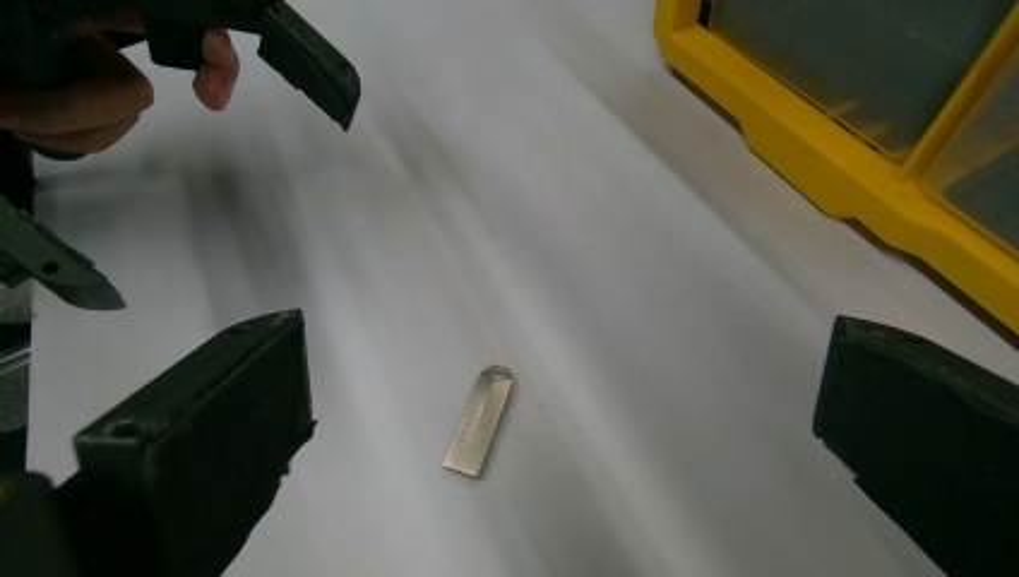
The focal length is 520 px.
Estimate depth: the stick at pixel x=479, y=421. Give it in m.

about 0.178m

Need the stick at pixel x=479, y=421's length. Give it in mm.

about 38mm

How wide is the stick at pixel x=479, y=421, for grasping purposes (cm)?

about 1.5cm

